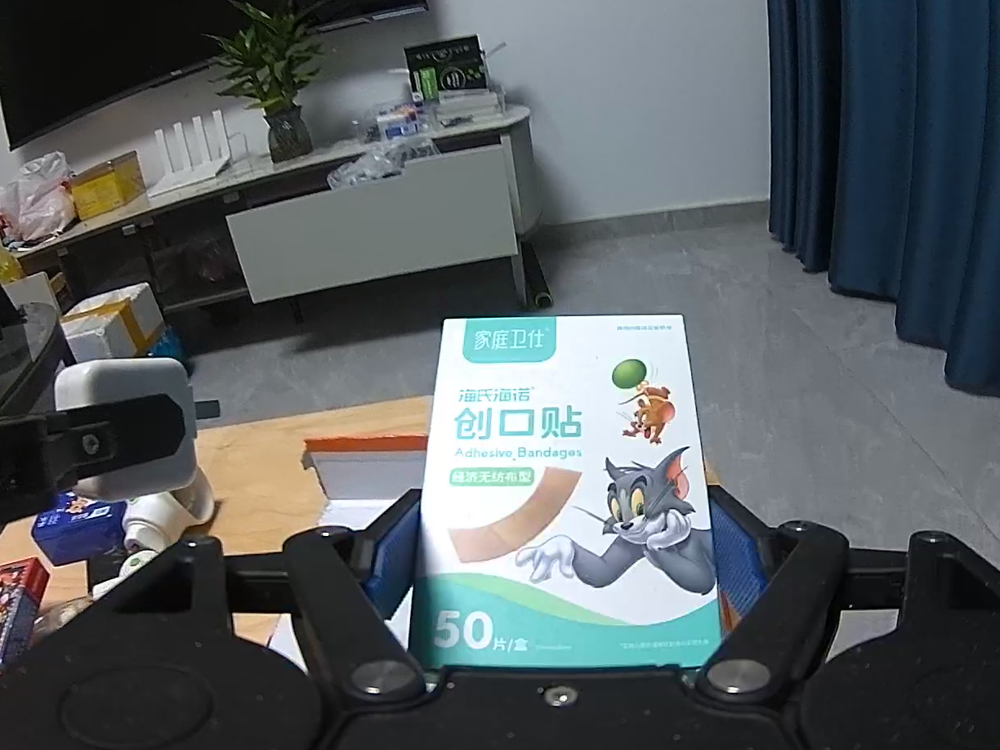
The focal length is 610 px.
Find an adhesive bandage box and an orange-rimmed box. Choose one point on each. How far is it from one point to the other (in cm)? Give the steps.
Adhesive bandage box: at (561, 483), depth ~ 12.9 cm
Orange-rimmed box: at (364, 454), depth ~ 34.9 cm
Gap in the image plane ~ 12.2 cm
Depth gap = 34.9 - 12.9 = 22.0 cm
Straight-line distance = sqrt(gap in the image plane**2 + depth gap**2) = sqrt(12.2**2 + 22.0**2) = 25.2 cm
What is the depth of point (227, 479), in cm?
39.7
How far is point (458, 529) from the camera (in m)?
0.124
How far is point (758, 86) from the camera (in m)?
1.539
